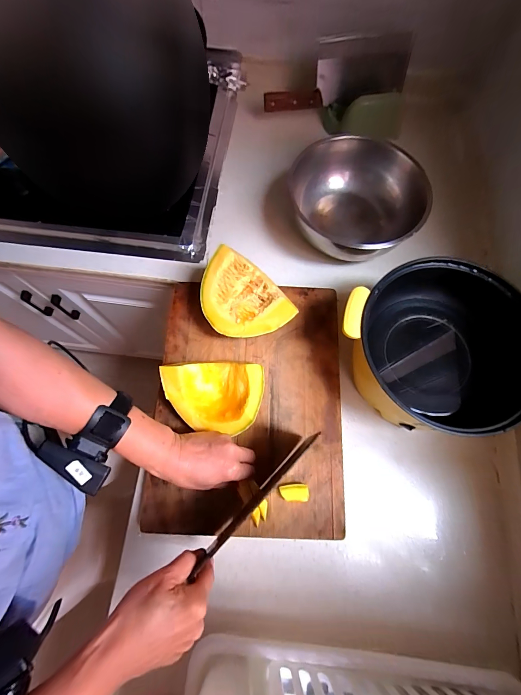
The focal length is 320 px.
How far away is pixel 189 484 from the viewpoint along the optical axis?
35.7cm

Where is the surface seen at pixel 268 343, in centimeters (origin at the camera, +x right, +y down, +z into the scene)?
(1.3, -0.6, 50.2)

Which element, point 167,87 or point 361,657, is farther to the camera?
point 167,87

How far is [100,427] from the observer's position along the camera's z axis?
0.31 m

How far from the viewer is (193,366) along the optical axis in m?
0.45

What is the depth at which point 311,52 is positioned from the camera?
1.960 feet

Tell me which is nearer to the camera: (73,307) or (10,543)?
(10,543)

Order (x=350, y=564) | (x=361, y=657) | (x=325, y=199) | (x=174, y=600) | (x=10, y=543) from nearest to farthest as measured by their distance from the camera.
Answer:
1. (x=10, y=543)
2. (x=174, y=600)
3. (x=361, y=657)
4. (x=350, y=564)
5. (x=325, y=199)

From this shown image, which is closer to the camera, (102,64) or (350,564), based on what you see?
(350,564)

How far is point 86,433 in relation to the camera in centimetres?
30.8

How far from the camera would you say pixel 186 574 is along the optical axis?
1.009 ft

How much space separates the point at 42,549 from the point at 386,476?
436 mm

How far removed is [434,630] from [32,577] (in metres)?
0.48

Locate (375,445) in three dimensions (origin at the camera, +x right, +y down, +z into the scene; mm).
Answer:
(175, 149, 483)

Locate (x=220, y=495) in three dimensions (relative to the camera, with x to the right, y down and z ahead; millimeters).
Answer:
(-54, 199, 428)

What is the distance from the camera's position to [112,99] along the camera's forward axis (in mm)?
680

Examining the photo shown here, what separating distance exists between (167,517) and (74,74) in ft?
2.82

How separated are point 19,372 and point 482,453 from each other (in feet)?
1.90

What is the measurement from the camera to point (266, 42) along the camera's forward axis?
2.171 ft

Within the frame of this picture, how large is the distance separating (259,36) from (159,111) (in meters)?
0.26

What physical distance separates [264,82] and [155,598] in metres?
0.89

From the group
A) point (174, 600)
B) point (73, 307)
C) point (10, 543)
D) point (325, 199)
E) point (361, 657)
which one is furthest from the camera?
point (73, 307)

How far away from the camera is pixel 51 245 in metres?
0.57
